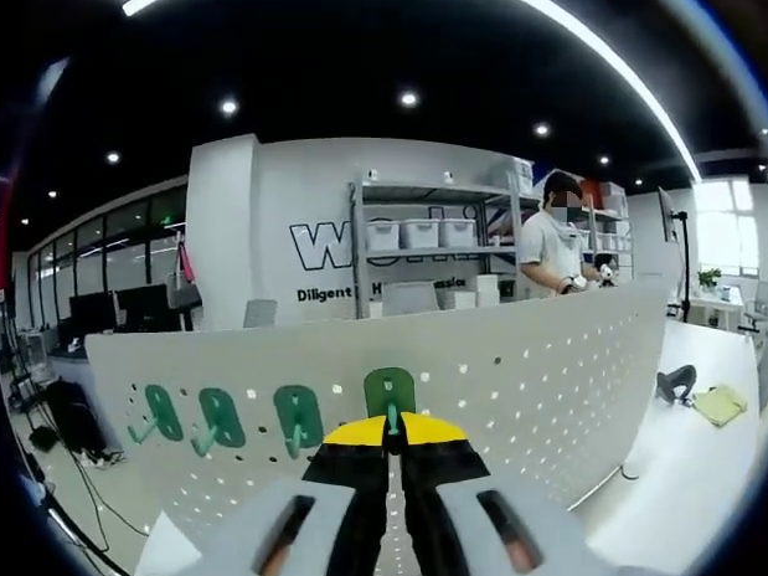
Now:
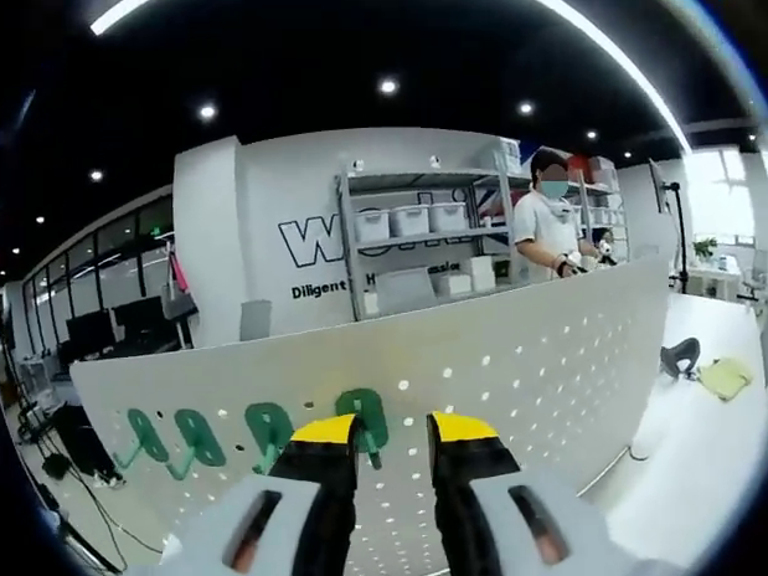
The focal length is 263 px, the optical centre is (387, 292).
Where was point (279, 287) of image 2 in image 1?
[285, 288]
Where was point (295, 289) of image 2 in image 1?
[301, 292]
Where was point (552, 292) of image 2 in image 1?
[554, 306]
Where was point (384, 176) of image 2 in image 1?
[397, 188]
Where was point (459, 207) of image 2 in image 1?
[469, 224]
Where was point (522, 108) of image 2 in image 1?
[538, 130]
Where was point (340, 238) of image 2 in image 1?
[350, 246]
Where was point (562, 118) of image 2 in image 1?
[576, 141]
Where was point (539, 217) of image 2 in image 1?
[546, 240]
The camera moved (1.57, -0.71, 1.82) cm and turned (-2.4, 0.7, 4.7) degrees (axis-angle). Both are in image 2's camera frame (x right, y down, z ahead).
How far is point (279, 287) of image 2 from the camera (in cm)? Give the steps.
In image 1: (285, 288)
Lens distortion: small
With the camera's turn undone = (285, 288) rotated by (2.4, -0.7, -4.7) degrees = (281, 285)
Parallax in x = 281 − 279 = 2 px, too small to triangulate
Estimated depth ≈ 240.8 cm
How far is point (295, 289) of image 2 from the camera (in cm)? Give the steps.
In image 1: (301, 292)
Lens distortion: small
With the camera's turn undone = (301, 292) rotated by (2.4, -0.7, -4.7) degrees = (297, 288)
Parallax in x = 297 − 295 = 2 px, too small to triangulate
Estimated depth ≈ 245.2 cm
